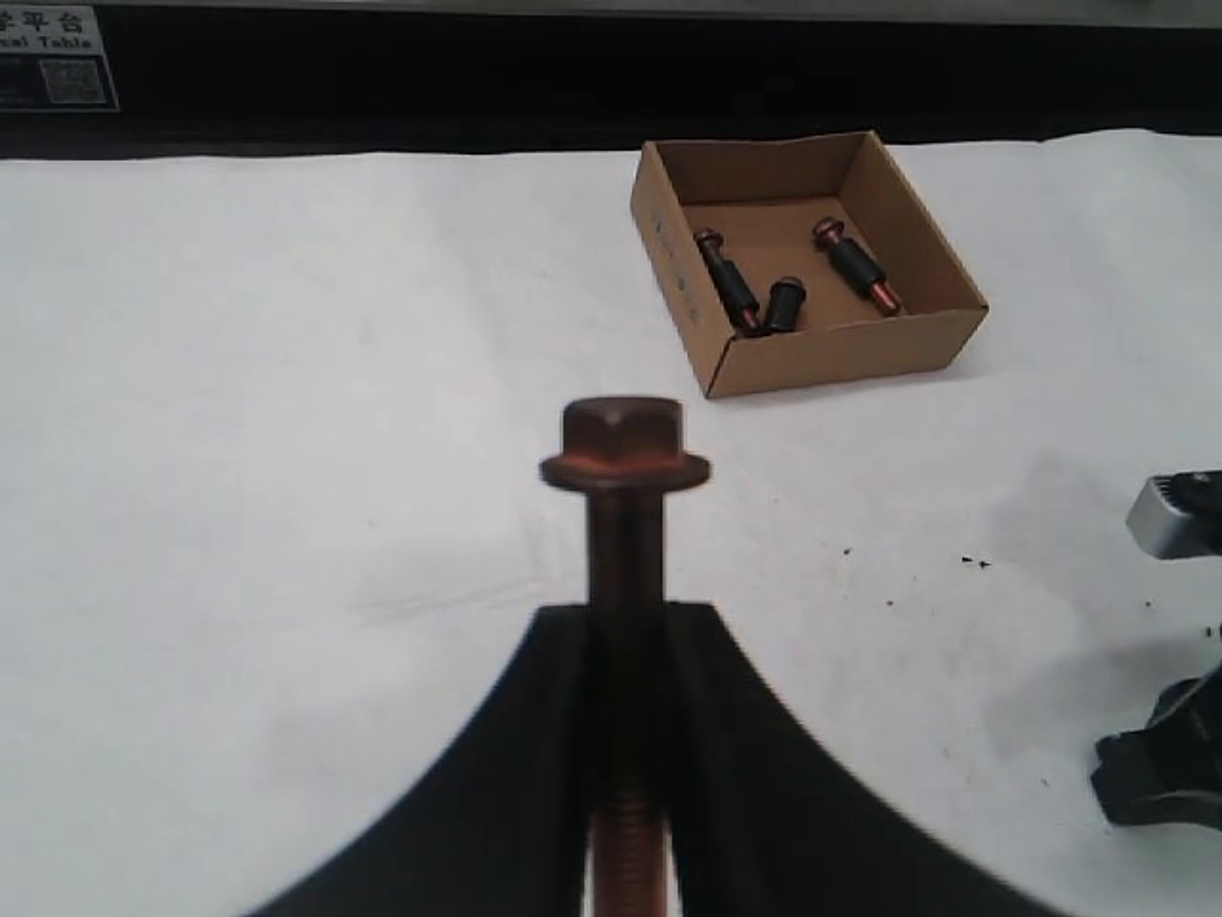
1. Set the gripper width for the cardboard box: how wide is it?
6.2 in
2. Compare the copper bolt at [621, 459] with the cardboard box: which one is closer to the camera?
The copper bolt
3. For the log: distance between the copper-coloured flanged hex bolt at [850, 258] and the cardboard box at [760, 191]?
2.9 in
4. The copper-coloured flanged hex bolt at [850, 258] is how far from the camera?
21.7 in
